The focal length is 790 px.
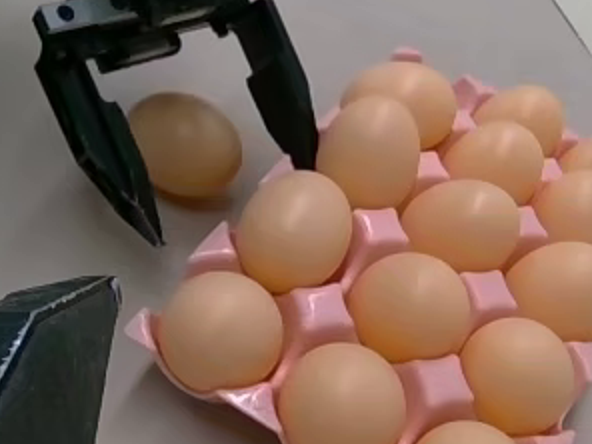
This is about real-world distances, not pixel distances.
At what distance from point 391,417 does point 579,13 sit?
404 mm

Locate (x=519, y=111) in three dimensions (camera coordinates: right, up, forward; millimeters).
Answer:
(102, 51, 363)

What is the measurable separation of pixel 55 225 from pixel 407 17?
0.865ft

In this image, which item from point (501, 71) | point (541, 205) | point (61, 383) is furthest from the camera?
point (501, 71)

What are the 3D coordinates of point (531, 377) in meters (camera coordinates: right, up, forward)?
(0.075, -0.050, 0.251)

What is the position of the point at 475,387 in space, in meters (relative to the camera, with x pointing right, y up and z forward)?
(0.058, -0.053, 0.254)

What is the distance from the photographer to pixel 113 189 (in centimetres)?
28.0

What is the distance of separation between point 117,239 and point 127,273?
1.6cm

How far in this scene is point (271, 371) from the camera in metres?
0.247

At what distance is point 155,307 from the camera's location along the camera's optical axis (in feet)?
0.939

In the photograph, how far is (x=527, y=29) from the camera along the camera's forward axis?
1.657ft

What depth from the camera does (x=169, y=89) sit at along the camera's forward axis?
37.2 centimetres

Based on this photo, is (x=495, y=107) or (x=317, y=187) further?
(x=495, y=107)

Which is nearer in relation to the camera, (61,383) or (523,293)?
(61,383)

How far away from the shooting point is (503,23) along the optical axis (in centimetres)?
50.3

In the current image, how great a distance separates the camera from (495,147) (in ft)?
1.087

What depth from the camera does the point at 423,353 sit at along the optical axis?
0.256 meters

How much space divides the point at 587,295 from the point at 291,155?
0.403ft

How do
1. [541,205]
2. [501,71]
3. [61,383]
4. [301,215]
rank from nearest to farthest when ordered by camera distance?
[61,383] < [301,215] < [541,205] < [501,71]

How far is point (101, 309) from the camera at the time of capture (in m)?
0.096

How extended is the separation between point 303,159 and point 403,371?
0.322 feet

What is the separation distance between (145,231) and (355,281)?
7.7 centimetres

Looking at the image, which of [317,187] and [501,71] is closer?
[317,187]
